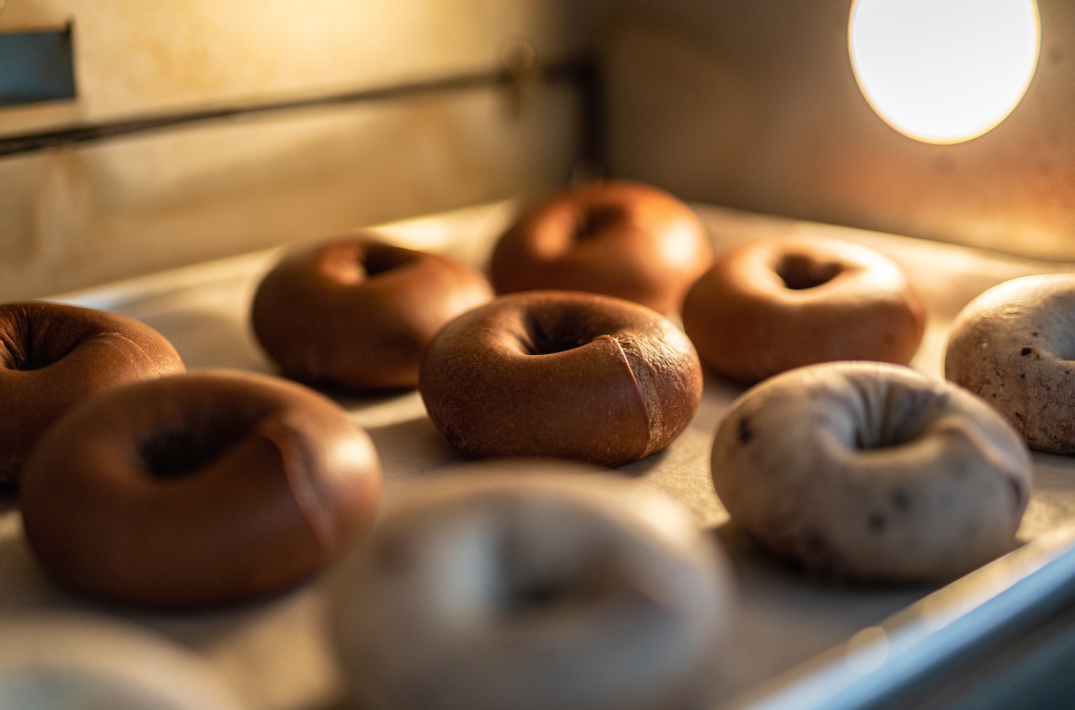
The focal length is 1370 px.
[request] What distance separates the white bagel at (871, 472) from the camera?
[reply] 0.409m
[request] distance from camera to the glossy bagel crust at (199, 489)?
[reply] 0.414m
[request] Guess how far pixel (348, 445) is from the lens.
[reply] 0.435m
